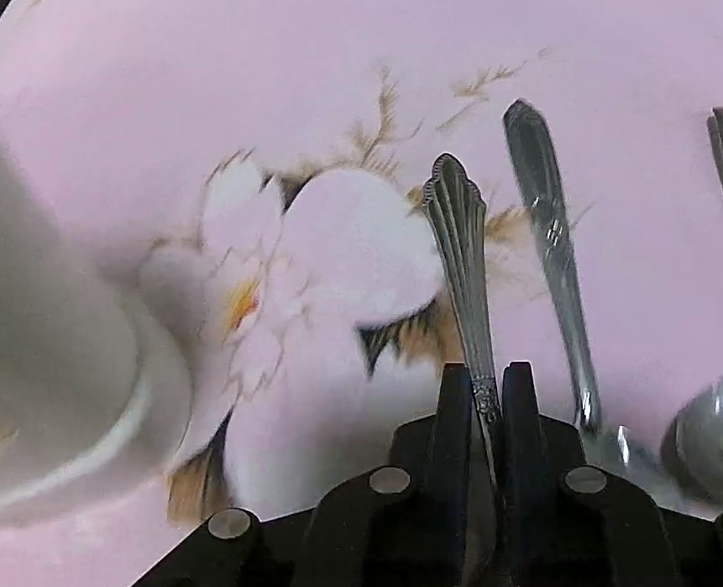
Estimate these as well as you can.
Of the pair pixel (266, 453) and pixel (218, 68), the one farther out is pixel (218, 68).
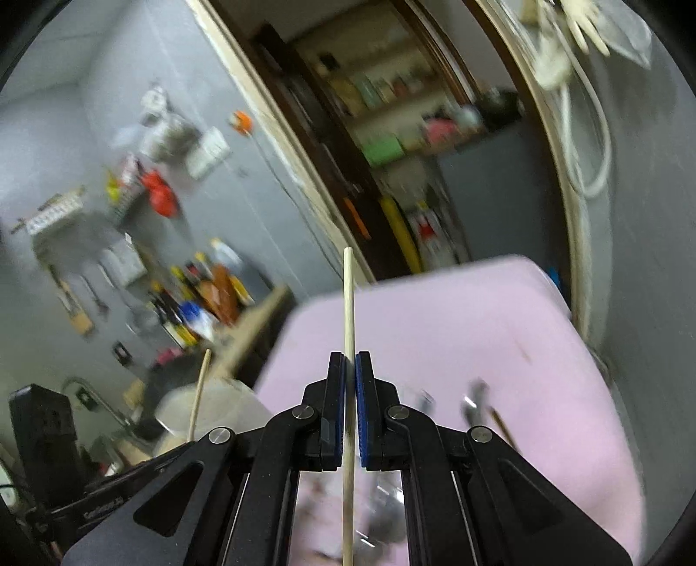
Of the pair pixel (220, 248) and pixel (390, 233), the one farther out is pixel (390, 233).
